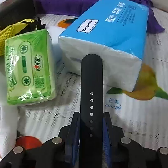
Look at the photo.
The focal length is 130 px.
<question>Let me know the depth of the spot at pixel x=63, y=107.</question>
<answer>0.136 meters</answer>
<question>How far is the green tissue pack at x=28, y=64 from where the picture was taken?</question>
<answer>0.117 meters</answer>
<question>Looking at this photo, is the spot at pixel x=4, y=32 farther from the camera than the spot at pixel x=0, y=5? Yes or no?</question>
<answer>no</answer>
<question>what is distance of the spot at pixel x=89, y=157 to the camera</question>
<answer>0.096 meters</answer>
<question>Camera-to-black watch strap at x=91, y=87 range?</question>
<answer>0.115 meters</answer>
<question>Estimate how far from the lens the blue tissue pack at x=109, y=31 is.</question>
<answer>0.119 meters</answer>
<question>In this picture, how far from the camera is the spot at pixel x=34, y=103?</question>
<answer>0.119 meters</answer>
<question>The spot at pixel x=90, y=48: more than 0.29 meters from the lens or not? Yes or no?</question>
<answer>no</answer>
